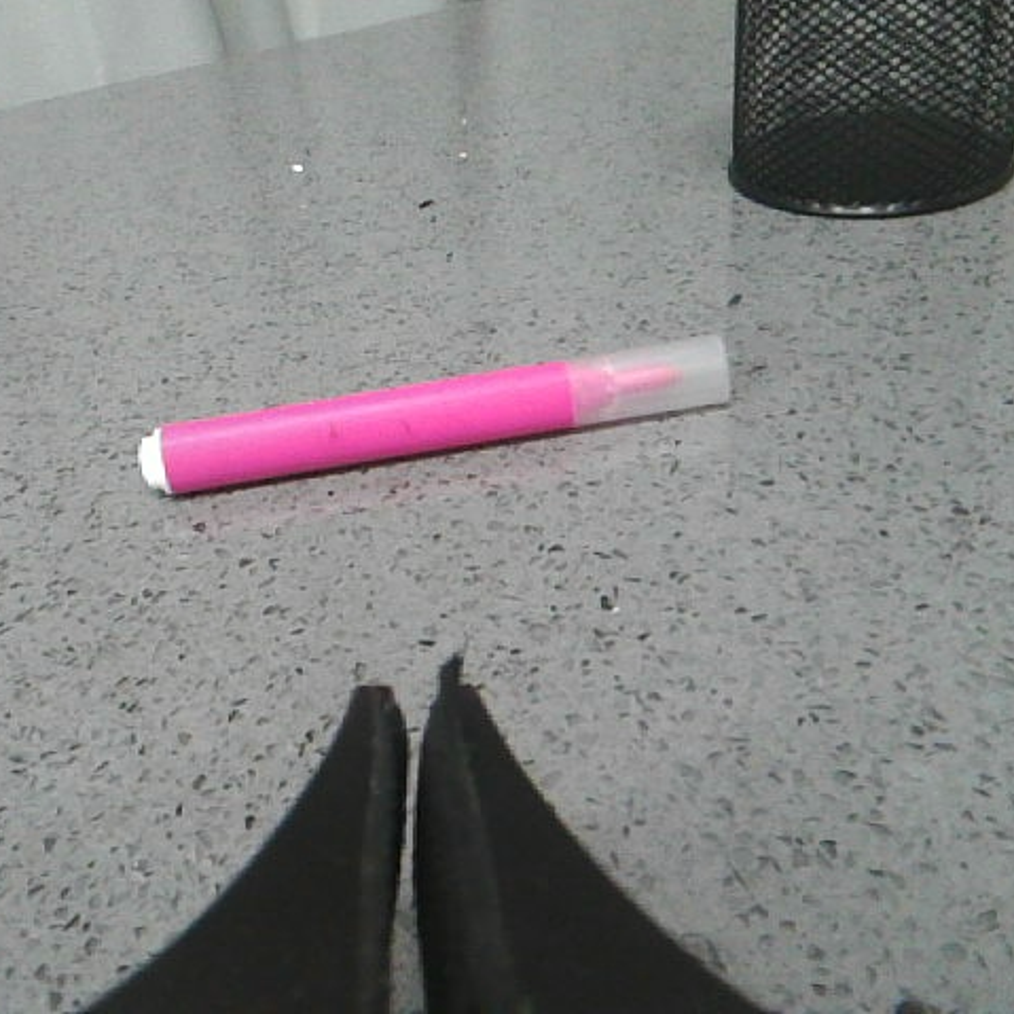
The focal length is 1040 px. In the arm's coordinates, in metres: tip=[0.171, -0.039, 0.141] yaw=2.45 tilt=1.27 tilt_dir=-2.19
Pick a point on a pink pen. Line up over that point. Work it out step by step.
Pink pen: at (413, 422)
Going straight down, the gripper lands at: (470, 947)
Error right in the image ≈ -0.006 m
Error up in the image ≈ 0.114 m
Image right, in the arm's axes = (cos(yaw), sin(yaw)) = (cos(2.45), sin(2.45)) = (-0.770, 0.638)
Image up, in the arm's axes = (-sin(yaw), cos(yaw)) = (-0.638, -0.770)
Move = error right * image right + error up * image up = -0.006 * (-0.770, 0.638) + 0.114 * (-0.638, -0.770) = (-0.068, -0.092) m
New position = tip + move = (0.171, -0.039) + (-0.068, -0.092) = (0.103, -0.131) m
Distance to move = sqrt((-0.068)^2 + (-0.092)^2) = 0.114 m
Already lined up (within 0.02 m)? 0.114 >= 0.02, so no
